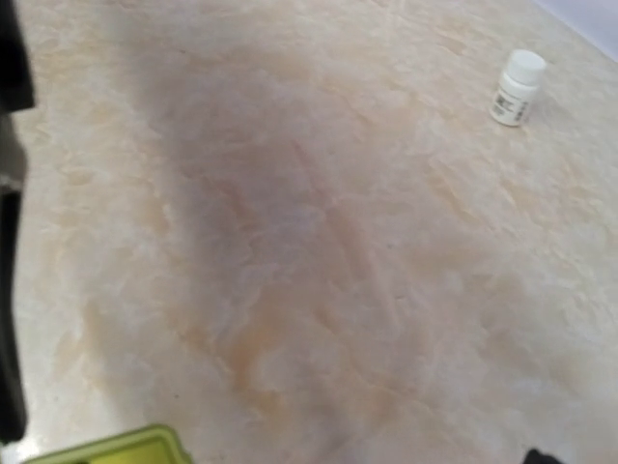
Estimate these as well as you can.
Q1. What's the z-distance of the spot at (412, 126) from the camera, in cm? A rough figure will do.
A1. I'd estimate 38 centimetres.

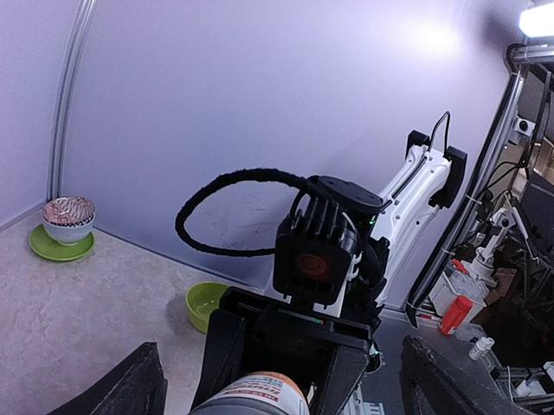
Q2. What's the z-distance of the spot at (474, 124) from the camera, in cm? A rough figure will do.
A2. I'd estimate 60 centimetres.

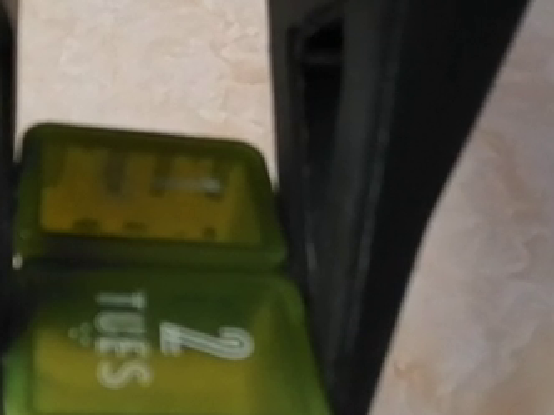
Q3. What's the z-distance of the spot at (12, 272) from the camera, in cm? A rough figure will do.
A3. I'd estimate 10 centimetres.

